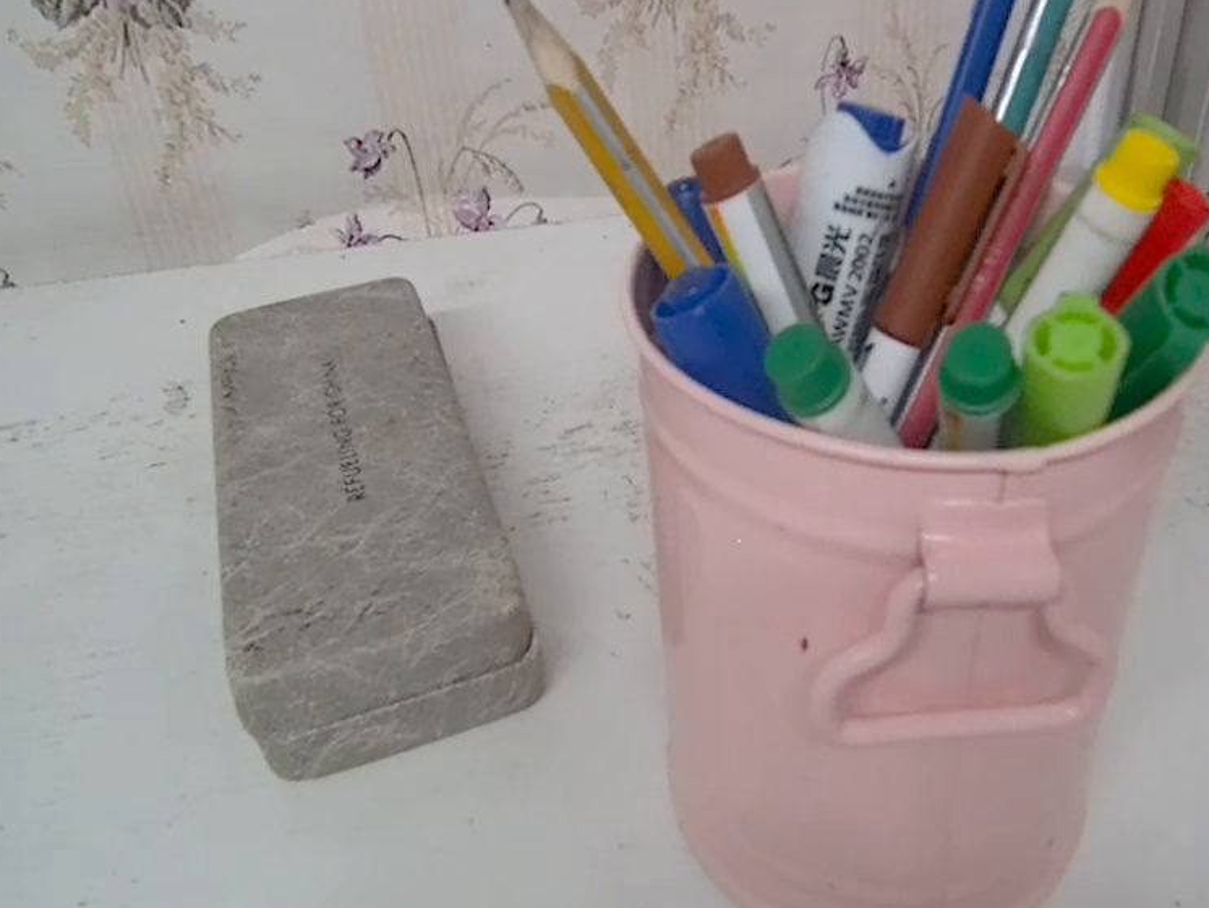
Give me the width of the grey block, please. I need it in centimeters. 6.5 cm
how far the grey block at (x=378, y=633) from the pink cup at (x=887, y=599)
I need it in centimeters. 12.7 cm
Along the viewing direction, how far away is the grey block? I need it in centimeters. 24.4 cm
